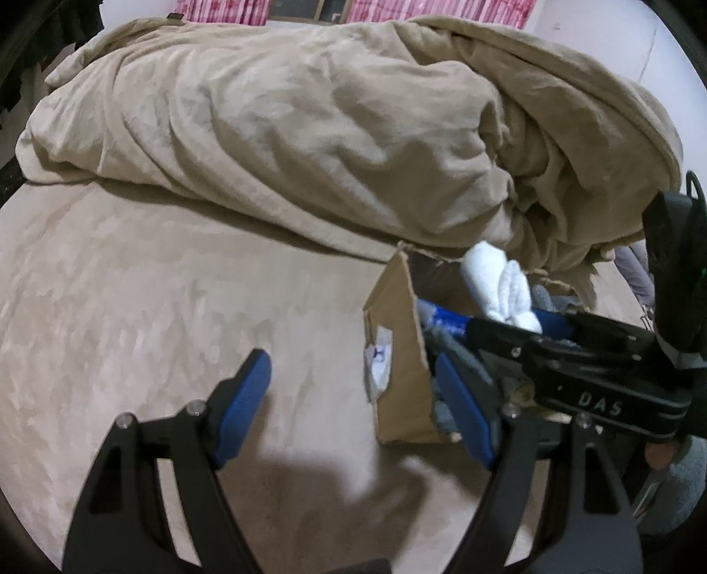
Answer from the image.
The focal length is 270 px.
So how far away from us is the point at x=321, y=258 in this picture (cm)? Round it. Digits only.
25
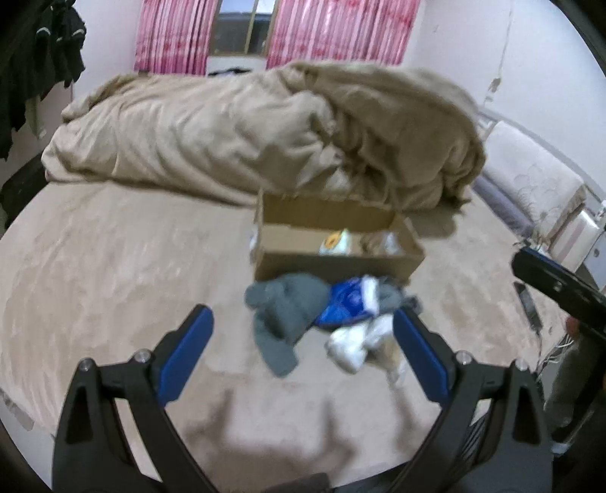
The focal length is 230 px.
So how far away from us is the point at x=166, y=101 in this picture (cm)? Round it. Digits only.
39
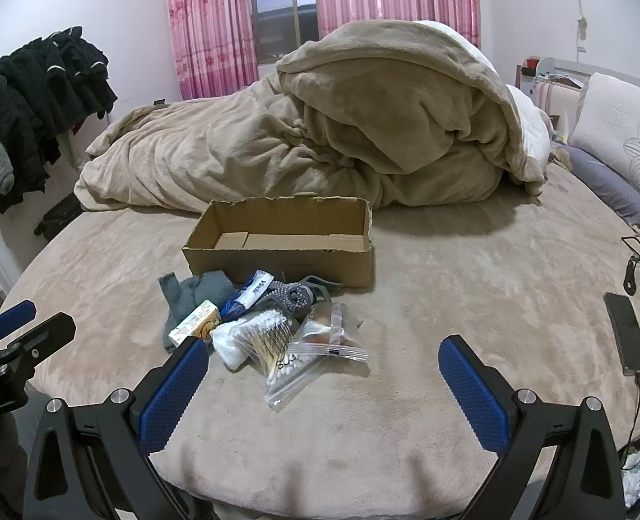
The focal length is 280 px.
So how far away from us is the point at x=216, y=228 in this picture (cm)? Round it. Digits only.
45
